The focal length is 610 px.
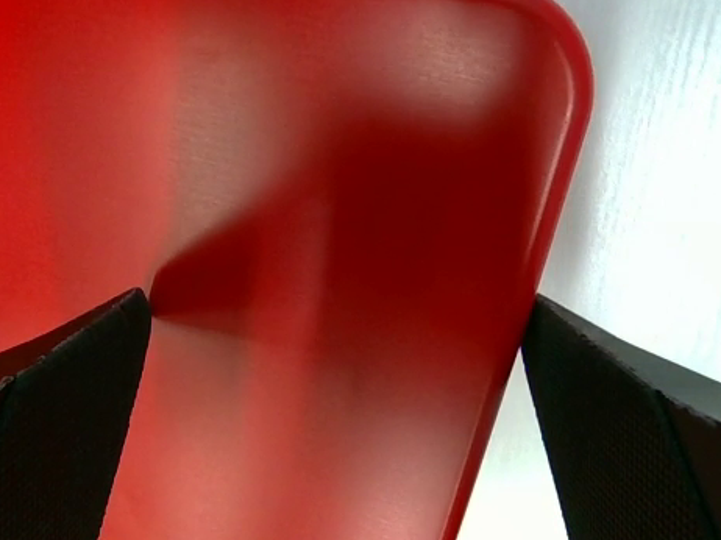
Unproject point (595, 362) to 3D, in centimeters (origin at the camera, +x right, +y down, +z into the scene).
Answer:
(4.1, 1.6, 10.9)

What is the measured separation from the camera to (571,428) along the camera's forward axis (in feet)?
0.396

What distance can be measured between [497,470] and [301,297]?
0.402 ft

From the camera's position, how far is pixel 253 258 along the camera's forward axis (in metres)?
0.138

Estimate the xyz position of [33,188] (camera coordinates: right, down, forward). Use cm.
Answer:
(-8.1, -2.0, 14.7)

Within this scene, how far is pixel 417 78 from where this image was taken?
0.115m

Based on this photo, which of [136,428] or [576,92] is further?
[136,428]

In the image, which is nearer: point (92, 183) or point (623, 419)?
point (623, 419)

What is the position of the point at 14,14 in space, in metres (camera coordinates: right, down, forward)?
(-0.078, -0.057, 0.131)

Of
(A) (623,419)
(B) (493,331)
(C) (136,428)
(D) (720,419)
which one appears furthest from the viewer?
(C) (136,428)

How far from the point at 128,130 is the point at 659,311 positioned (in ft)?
0.516

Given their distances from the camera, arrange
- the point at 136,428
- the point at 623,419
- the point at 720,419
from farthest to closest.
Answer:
1. the point at 136,428
2. the point at 623,419
3. the point at 720,419

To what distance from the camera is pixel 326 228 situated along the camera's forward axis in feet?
0.430

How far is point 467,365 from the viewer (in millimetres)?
135

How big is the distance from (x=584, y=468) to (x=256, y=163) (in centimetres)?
8.8

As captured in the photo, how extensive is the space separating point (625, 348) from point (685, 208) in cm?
8.4

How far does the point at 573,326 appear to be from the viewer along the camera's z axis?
4.82 inches

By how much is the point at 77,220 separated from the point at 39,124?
24 mm

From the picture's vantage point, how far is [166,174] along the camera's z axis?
136 millimetres

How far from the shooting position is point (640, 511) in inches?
3.71

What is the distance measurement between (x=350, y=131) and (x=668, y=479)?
0.263ft

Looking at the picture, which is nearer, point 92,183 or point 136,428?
point 92,183

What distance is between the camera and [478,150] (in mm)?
117
